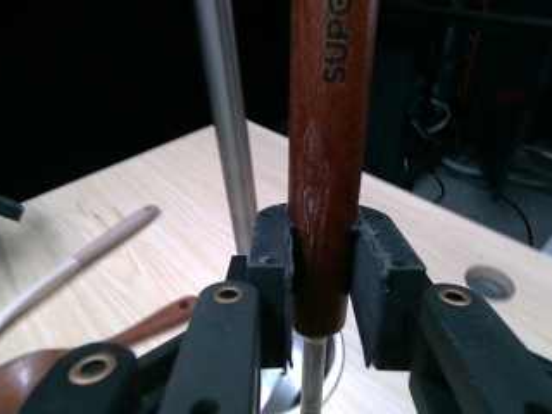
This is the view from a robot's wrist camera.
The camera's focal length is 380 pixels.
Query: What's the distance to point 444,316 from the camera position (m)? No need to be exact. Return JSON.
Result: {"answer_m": 0.06}
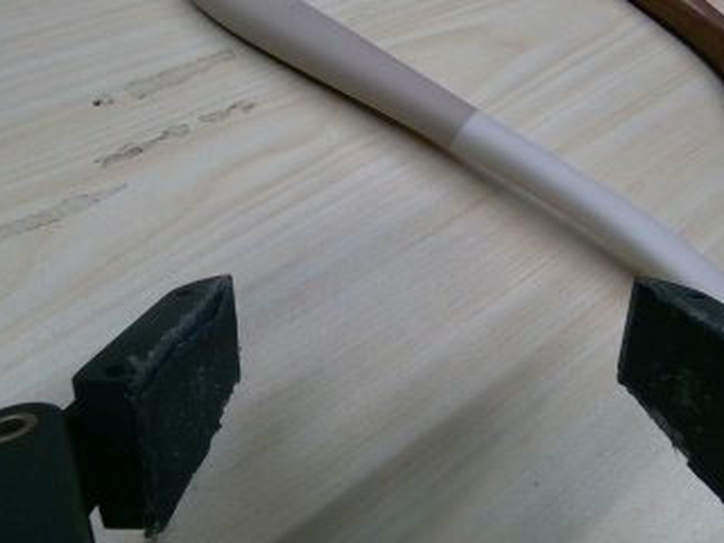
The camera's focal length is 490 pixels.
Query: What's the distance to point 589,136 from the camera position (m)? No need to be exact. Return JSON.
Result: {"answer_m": 0.17}
